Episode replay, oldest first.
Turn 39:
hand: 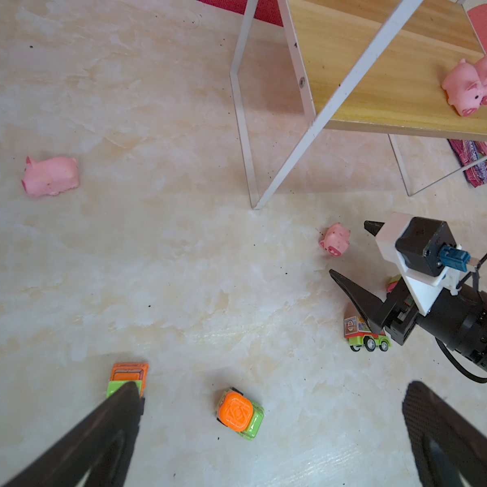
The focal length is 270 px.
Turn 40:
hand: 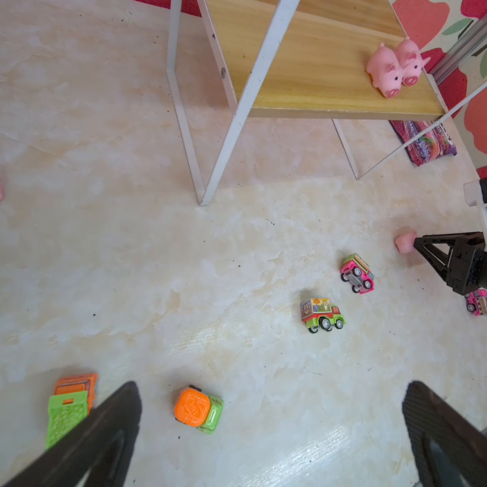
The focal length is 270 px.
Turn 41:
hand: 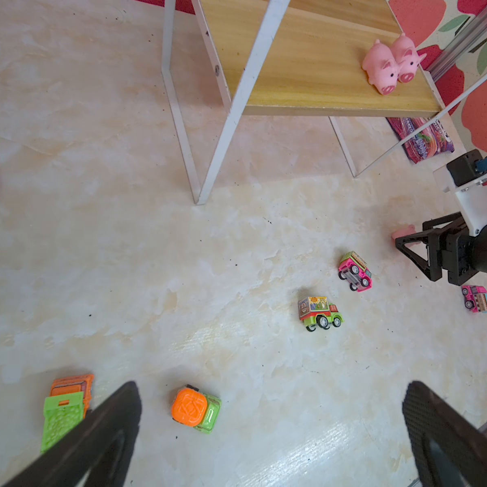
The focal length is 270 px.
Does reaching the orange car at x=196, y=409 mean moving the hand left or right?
left
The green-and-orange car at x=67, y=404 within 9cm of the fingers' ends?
No
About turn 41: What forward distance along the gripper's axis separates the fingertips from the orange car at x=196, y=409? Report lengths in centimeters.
9.5
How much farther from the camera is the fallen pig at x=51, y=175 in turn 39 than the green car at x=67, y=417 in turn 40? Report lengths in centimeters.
4.2
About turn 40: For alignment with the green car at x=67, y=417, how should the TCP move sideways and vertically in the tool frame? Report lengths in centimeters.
left by 16.2, down by 12.8
